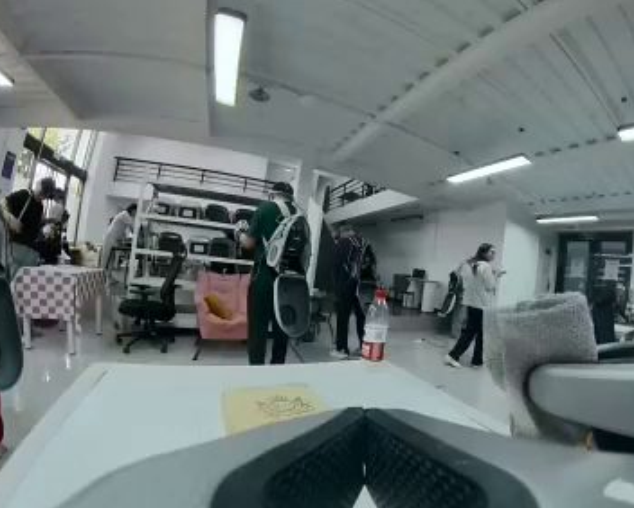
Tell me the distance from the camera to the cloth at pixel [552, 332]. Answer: 4.1 inches
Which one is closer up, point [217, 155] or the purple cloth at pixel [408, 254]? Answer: no purple cloth in view
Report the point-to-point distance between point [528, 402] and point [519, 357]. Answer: 1.0 inches
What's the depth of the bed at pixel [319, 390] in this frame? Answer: no bed visible
